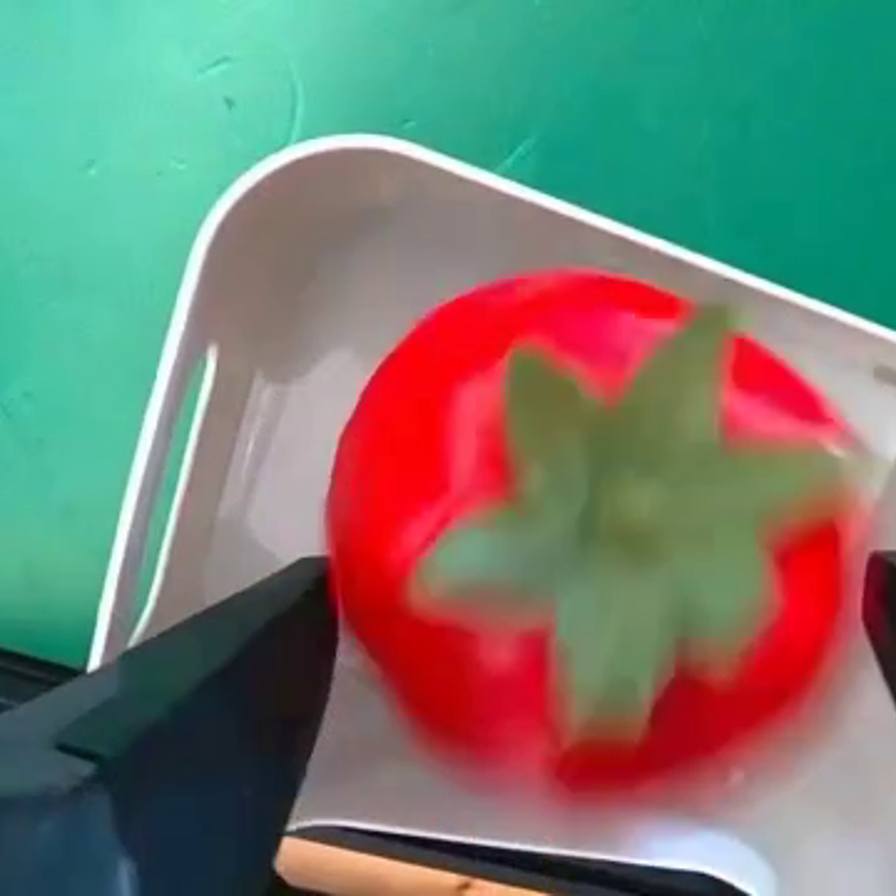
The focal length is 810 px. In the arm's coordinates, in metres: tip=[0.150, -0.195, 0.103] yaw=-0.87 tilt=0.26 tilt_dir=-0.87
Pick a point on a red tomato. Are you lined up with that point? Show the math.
Red tomato: at (588, 538)
Going straight down, the gripper lands at: (596, 597)
Gap right in the picture ~ -0.001 m
Gap up in the picture ~ 0.009 m
Picture right, in the arm's axes = (cos(yaw), sin(yaw)) = (cos(-0.87), sin(-0.87)) = (0.645, -0.764)
Picture up, in the arm's axes = (-sin(yaw), cos(yaw)) = (0.764, 0.645)
Move = gap right * picture right + gap up * picture up = -0.001 * (0.645, -0.764) + 0.009 * (0.764, 0.645) = (0.006, 0.007) m
Goal = tip + move = (0.150, -0.195) + (0.006, 0.007) = (0.156, -0.188) m
Length of the move = sqrt(0.006**2 + 0.007**2) = 0.009 m
Lined up (within 0.02 m)? 0.009 < 0.02, so yes
